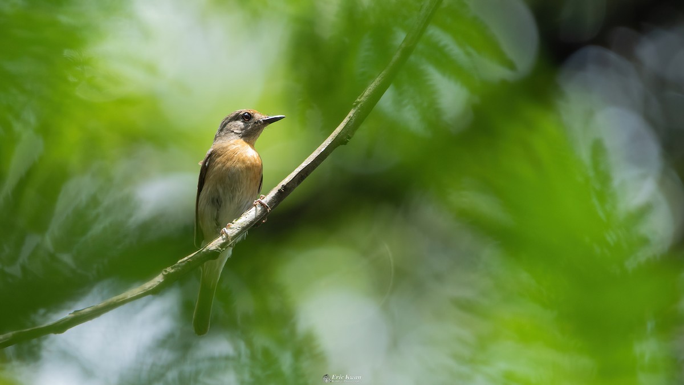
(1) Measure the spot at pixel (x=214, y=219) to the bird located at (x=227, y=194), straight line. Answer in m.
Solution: I'd say 0.019 meters.
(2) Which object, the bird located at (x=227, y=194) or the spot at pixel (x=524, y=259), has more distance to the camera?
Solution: It would be the bird located at (x=227, y=194).
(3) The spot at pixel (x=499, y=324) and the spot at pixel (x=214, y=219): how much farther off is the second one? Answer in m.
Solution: 0.245 meters farther.
